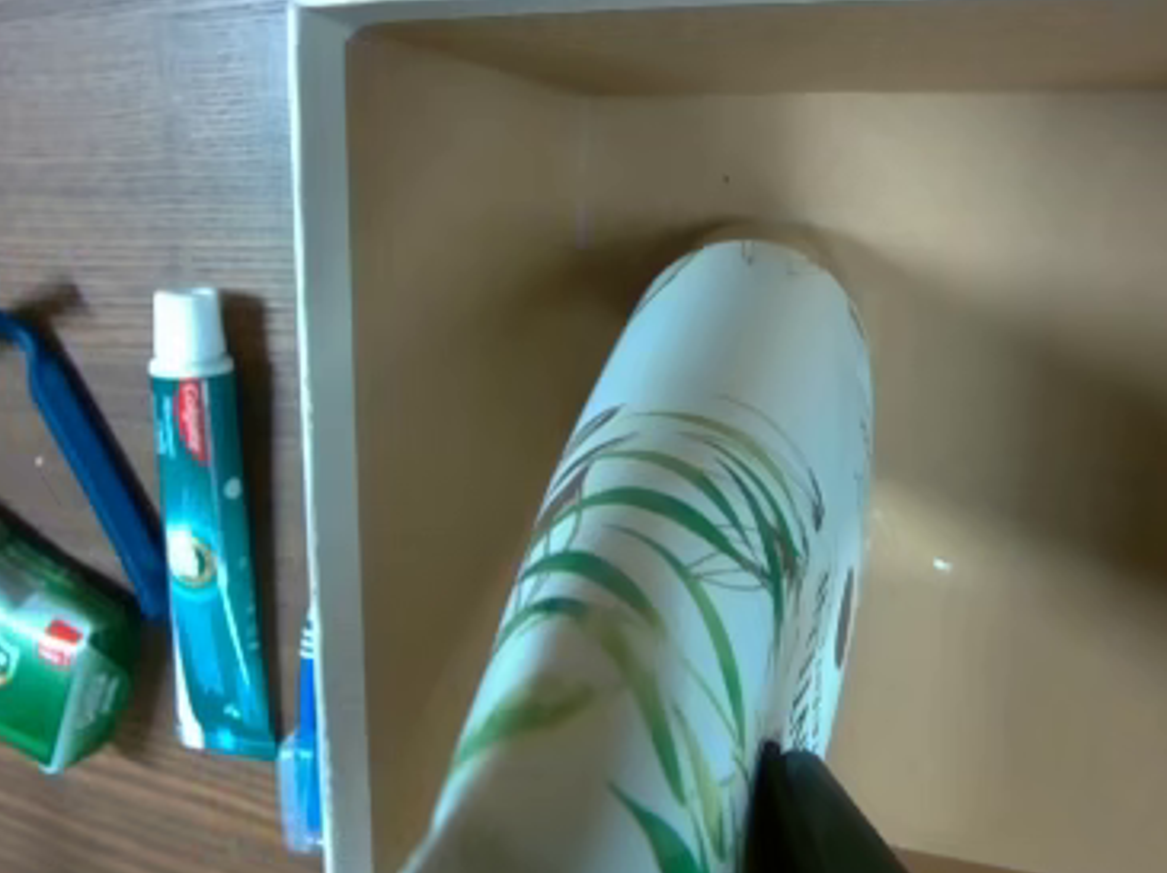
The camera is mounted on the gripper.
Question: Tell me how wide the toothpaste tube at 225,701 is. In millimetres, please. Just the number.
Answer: 23

